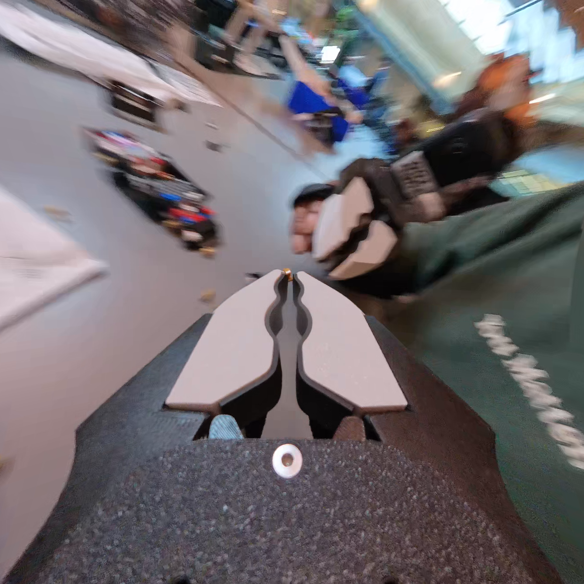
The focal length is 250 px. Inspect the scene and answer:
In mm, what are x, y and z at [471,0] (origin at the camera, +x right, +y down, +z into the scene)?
(2746, -4467, 3758)

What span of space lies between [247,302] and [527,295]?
0.27 m

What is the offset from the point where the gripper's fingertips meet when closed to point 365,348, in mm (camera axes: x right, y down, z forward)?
(25, 28, -63)

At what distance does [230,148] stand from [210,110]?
0.448 ft

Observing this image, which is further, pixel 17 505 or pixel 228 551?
pixel 17 505

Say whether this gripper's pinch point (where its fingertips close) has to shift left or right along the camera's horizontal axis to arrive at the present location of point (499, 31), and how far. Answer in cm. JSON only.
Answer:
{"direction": "right", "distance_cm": 320.7}

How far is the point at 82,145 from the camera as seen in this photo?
0.855 feet

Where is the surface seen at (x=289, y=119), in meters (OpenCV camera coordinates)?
(-0.009, -0.601, 0.852)

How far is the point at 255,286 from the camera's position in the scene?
11.0cm

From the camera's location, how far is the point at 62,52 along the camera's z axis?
0.30 meters

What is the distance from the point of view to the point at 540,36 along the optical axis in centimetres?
356.2

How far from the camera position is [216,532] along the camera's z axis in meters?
0.04

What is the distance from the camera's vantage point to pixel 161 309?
8.06 inches

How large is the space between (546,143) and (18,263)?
22.277ft

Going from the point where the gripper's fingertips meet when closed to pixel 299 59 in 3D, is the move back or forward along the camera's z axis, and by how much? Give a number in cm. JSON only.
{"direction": "forward", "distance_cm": 79.4}

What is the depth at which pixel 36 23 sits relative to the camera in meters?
0.33

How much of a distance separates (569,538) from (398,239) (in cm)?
21.5

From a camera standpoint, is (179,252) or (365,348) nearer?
(365,348)

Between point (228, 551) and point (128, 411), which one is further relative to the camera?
point (128, 411)

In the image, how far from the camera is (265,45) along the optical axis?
3.62 meters

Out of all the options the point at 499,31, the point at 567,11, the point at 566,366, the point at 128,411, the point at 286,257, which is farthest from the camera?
the point at 499,31

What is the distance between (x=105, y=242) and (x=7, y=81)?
0.23 m

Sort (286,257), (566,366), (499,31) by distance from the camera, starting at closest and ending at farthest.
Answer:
(566,366) < (286,257) < (499,31)

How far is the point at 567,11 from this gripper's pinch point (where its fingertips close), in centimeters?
593.5

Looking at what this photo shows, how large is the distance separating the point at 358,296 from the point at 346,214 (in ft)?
0.77

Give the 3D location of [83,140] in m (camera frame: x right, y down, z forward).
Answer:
(-0.225, -0.163, 0.265)

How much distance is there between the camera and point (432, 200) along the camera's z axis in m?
1.00
